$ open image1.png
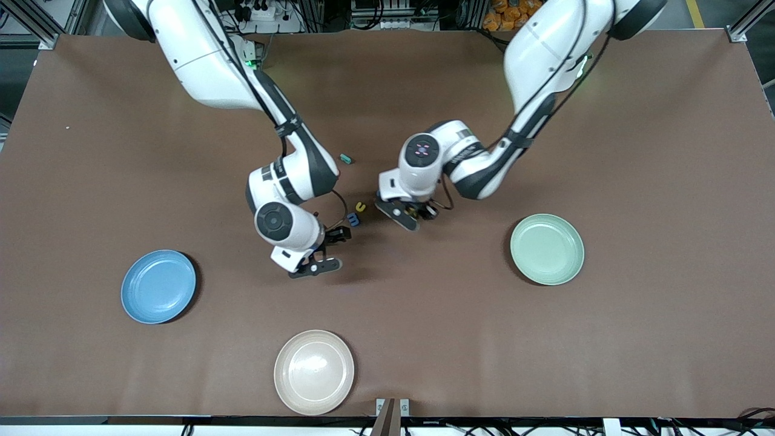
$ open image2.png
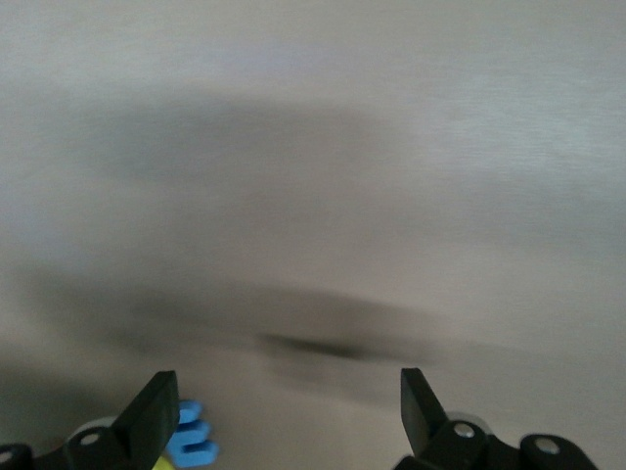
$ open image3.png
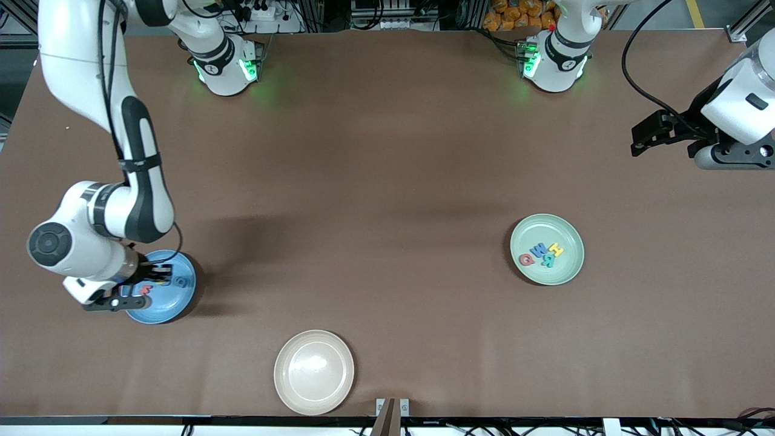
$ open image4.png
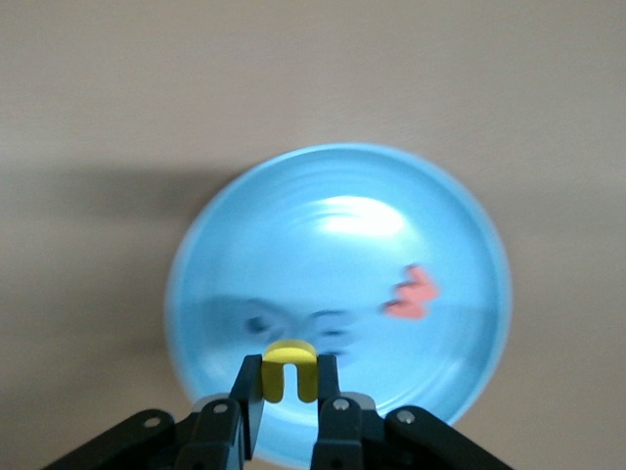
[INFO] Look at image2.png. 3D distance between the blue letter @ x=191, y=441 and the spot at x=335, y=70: 7.8 in.
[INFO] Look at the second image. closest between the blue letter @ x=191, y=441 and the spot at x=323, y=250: The spot at x=323, y=250.
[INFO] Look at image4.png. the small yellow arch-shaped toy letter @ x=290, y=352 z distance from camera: 5.7 in.
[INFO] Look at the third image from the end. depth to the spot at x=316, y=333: 7.3 in.
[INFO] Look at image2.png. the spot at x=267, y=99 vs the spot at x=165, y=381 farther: The spot at x=267, y=99.
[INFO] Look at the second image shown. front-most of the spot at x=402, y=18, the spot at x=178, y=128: The spot at x=402, y=18.
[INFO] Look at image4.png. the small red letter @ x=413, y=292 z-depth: 9.3 in.
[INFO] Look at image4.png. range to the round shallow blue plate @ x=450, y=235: 8.9 in.
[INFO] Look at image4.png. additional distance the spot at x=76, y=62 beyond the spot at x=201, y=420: 3.9 in.
